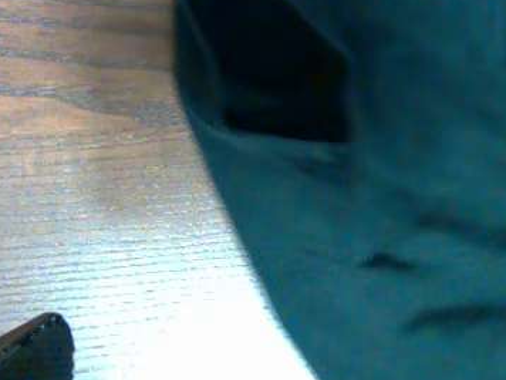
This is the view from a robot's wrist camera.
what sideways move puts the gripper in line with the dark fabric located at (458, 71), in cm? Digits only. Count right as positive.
8.0
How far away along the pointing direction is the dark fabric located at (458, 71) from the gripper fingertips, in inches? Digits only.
5.5
